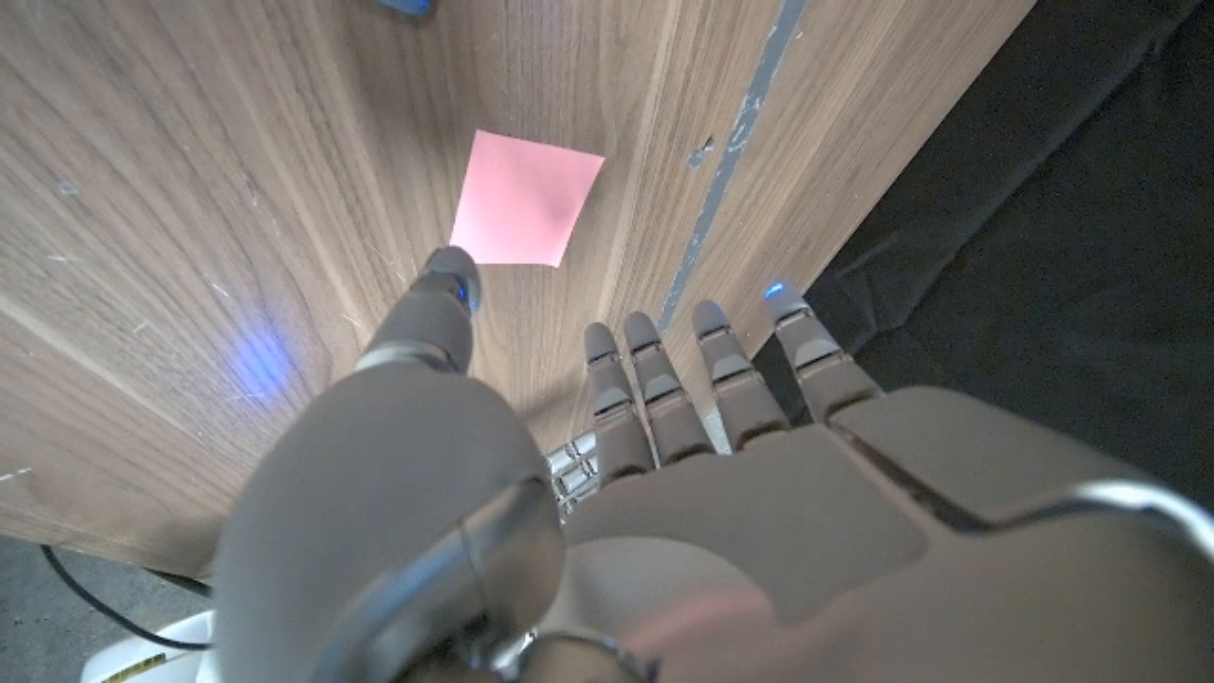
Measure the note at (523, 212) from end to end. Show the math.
Real size ≈ 7.3 cm
Endpoints: (512, 263), (540, 143)
Size in pixels = √((540 - 512)² + (263 - 143)²) = 123 px
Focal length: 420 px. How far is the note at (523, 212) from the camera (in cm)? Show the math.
Distance from the camera = focal length × real size / size in pixels = 420 × 7.3 / 123 = 24.9 cm
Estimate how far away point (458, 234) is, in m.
0.233
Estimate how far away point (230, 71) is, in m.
0.140
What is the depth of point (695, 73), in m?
0.224
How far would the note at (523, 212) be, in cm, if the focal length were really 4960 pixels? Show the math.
Distance from the camera = focal length × real size / size in pixels = 4960 × 7.3 / 123 = 294.4 cm
